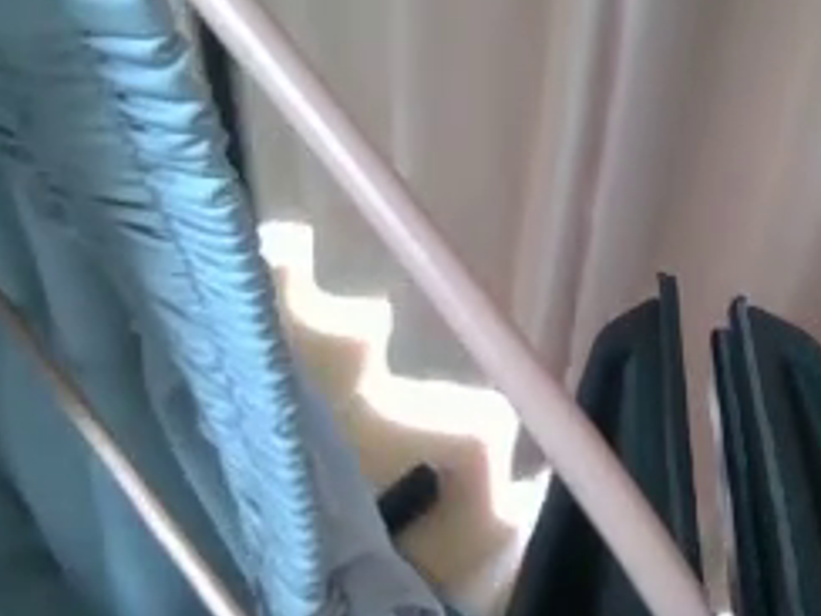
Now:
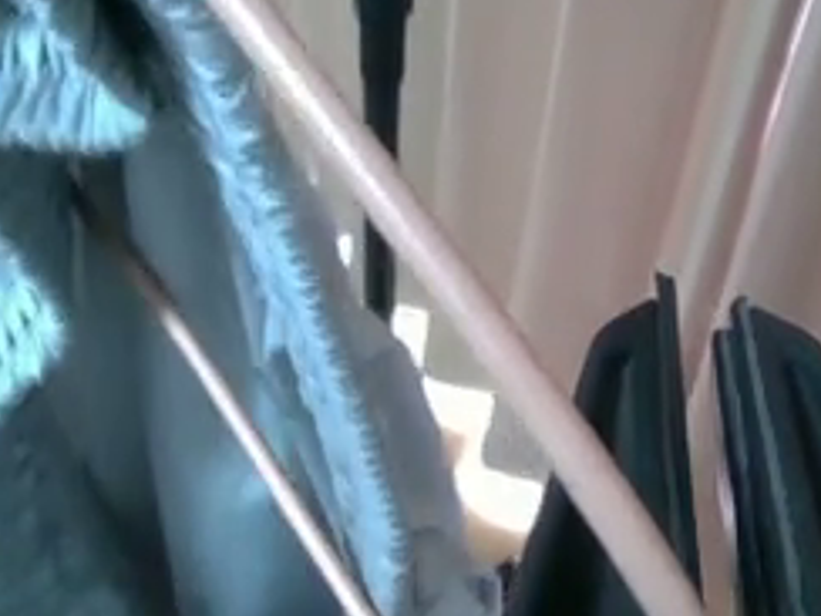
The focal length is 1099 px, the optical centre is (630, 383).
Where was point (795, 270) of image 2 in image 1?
[669, 136]
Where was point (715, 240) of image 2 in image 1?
[588, 114]
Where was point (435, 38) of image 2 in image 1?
out of view
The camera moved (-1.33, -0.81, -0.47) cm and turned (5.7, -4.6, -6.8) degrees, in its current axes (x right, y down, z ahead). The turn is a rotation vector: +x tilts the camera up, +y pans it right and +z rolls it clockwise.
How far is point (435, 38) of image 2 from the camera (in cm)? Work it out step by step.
In image 1: out of view, so can't triangulate
Depth ≈ 97.6 cm
